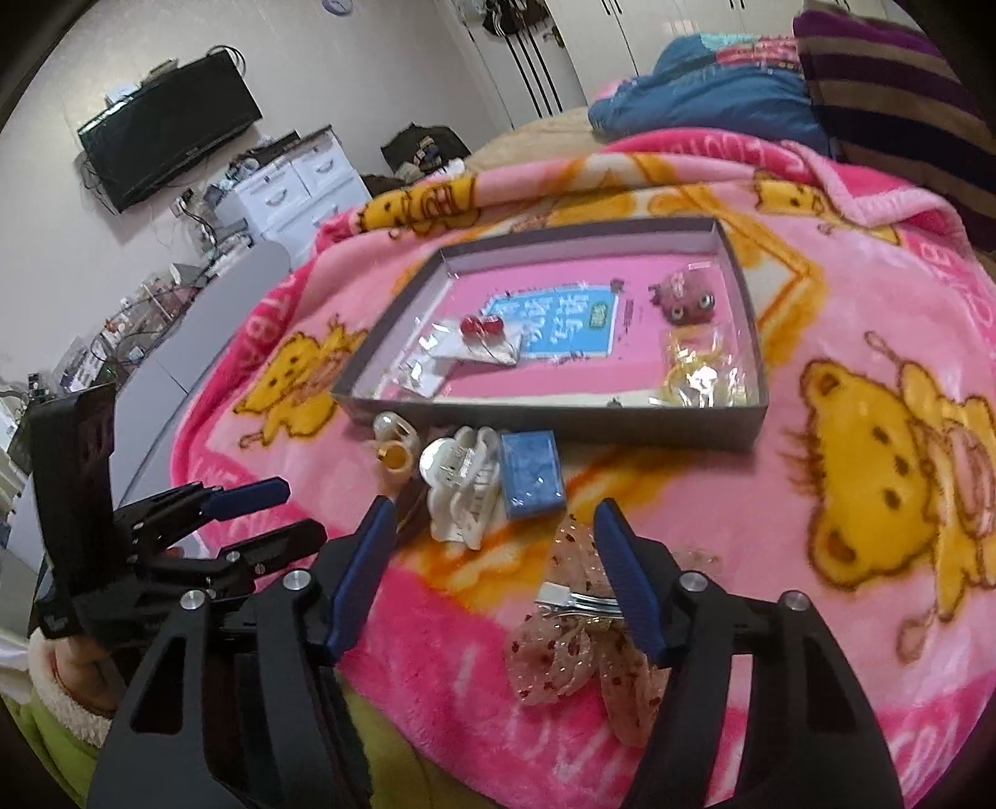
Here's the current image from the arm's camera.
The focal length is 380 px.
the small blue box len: 44 mm
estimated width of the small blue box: 31 mm
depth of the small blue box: 198 mm
